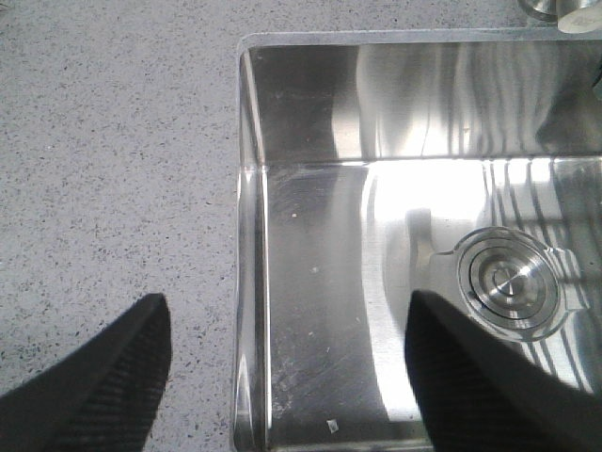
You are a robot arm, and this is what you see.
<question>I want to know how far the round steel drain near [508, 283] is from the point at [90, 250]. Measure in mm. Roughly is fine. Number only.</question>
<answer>445</answer>
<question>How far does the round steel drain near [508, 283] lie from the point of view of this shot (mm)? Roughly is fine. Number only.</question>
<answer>535</answer>
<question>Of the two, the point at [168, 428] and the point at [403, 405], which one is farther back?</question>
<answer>point at [403, 405]</answer>
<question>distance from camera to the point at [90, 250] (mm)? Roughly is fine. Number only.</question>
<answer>319</answer>
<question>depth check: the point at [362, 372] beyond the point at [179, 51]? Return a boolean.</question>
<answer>true</answer>
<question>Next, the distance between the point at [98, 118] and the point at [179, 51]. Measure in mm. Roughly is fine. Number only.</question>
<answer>94</answer>
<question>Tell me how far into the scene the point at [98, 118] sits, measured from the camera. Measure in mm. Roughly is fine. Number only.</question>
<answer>373</answer>
